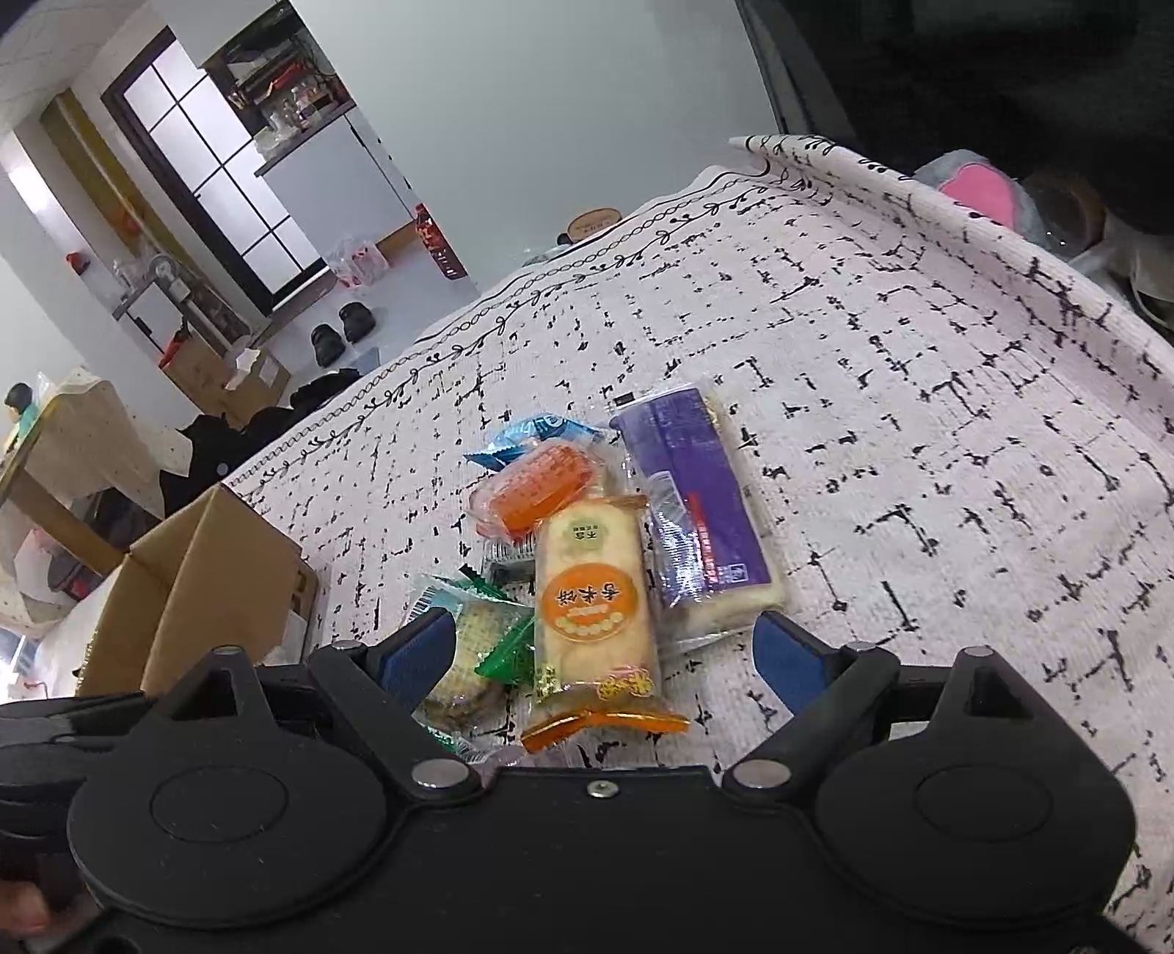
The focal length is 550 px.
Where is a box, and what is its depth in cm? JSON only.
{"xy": [199, 573], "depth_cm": 24.1}
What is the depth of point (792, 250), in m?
0.310
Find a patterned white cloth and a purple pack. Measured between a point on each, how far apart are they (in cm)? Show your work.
Patterned white cloth: pixel (918, 353), depth ≈ 22.4 cm
Purple pack: pixel (698, 514), depth ≈ 20.6 cm
Offset across the image ≈ 13.5 cm
Depth offset = 22.4 − 20.6 = 1.8 cm
Straight-line distance = √(offset across the image² + depth offset²) = √(13.5² + 1.8²) = 13.6 cm
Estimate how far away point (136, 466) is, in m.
0.983
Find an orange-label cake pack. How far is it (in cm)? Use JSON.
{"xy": [591, 595], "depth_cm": 18.1}
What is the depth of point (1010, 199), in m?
0.209
